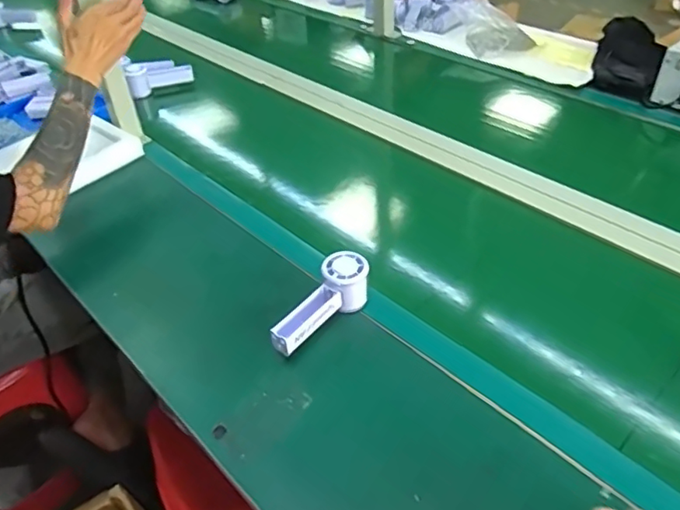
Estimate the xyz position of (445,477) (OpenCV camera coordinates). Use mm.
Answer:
(114, 241, 618)

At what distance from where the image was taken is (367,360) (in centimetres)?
70.4

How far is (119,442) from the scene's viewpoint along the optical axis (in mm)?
1215

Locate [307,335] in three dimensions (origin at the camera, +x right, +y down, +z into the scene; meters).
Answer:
(-0.040, 0.097, 0.688)

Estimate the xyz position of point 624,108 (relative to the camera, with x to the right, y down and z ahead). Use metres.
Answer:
(0.582, -0.300, 1.171)

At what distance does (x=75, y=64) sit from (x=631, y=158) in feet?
3.60

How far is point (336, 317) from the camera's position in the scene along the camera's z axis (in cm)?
73.5

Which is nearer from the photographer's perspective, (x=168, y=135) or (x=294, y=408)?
(x=294, y=408)

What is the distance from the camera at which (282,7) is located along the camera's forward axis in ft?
6.84

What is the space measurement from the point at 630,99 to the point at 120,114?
1.03 metres

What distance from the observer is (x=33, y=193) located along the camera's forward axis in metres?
0.81

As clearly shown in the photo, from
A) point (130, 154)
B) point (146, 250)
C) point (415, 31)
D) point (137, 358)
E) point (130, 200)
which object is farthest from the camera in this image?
point (415, 31)

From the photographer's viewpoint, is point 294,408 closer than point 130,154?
Yes

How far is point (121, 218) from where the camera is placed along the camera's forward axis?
37.27 inches

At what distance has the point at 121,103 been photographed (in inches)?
44.42

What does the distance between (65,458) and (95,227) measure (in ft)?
1.87

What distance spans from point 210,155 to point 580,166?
837 mm

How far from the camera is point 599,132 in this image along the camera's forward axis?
1.23 meters

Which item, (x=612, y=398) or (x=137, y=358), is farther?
(x=137, y=358)

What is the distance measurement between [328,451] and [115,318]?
347 millimetres

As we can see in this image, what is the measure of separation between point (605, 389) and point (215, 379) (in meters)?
0.47

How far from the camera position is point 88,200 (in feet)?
3.22

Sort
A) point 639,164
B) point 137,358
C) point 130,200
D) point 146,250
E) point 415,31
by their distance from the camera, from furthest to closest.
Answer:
point 415,31
point 639,164
point 130,200
point 146,250
point 137,358
